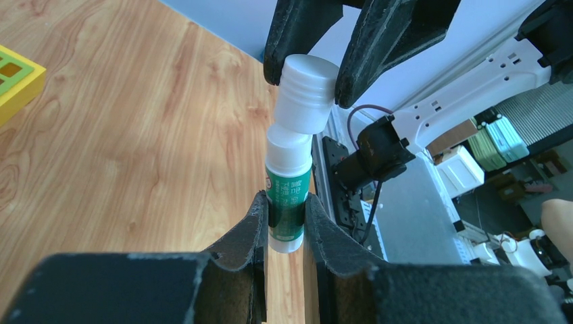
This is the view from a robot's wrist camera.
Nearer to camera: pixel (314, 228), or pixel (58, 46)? Pixel (314, 228)
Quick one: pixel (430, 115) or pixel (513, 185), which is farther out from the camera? Pixel (513, 185)
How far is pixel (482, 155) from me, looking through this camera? 3926 mm
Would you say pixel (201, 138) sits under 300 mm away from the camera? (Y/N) N
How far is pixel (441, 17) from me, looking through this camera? 128 mm
